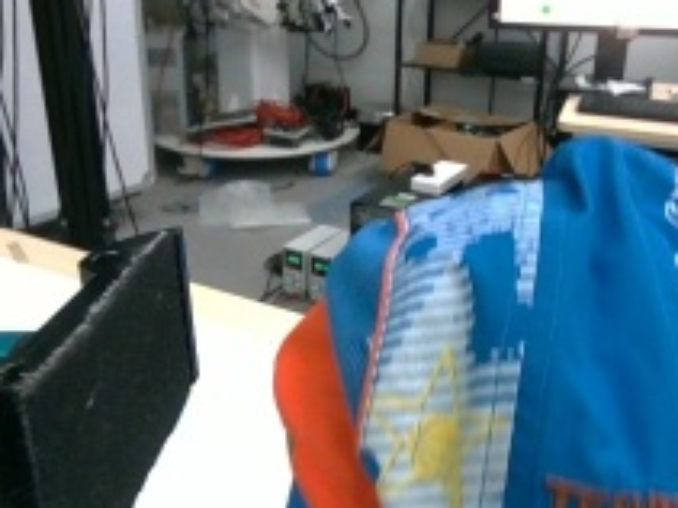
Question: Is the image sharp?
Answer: No, it's somewhat blurry

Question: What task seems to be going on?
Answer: A blue fabric item seems to be being handled over a white table.

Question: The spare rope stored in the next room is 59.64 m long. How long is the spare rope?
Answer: 59.64 m

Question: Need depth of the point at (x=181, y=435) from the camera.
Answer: 0.50m

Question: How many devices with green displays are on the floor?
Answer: Two

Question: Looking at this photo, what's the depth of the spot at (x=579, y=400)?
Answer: 0.14m

